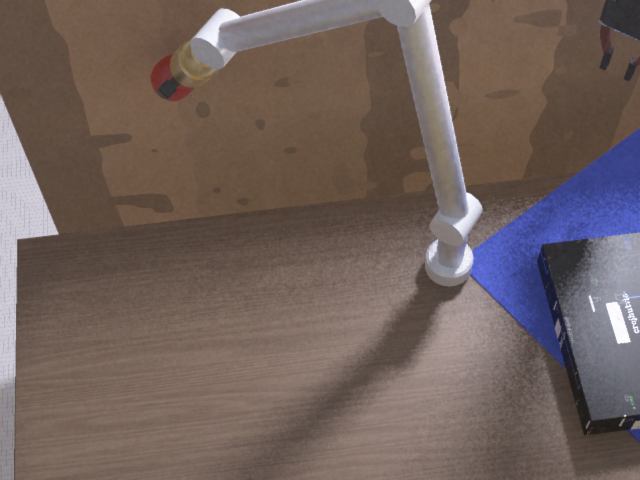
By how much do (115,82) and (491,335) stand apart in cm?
74.9

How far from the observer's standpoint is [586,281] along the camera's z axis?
5.437 ft

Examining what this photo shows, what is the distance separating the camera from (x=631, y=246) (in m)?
1.688

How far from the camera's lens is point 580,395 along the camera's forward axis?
158.1cm

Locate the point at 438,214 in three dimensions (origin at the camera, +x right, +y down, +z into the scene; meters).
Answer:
(0.172, -0.037, 1.598)

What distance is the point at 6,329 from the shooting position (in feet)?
8.959

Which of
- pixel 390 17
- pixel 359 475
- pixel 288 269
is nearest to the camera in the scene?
pixel 390 17

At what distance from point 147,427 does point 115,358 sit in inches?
4.93

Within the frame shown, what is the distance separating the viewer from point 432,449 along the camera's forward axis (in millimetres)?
1585

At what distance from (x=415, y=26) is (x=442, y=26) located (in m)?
0.545

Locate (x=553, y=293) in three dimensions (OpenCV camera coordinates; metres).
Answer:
(0.352, 0.081, 1.662)

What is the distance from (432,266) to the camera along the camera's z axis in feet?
5.577

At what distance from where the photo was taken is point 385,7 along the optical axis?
4.239 feet

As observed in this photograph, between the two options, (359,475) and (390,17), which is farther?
(359,475)

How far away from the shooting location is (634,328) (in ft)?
5.298

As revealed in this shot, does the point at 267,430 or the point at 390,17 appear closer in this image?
the point at 390,17

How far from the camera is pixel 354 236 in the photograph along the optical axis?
177.4 cm

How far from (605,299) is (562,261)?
0.087m

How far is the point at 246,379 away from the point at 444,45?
67.0 cm

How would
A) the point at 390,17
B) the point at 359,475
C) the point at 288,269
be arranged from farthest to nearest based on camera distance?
the point at 288,269 > the point at 359,475 > the point at 390,17

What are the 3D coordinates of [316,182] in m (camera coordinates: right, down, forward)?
(-0.007, -0.114, 2.179)

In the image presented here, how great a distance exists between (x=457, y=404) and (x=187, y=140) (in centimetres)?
72.6

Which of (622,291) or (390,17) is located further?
(622,291)
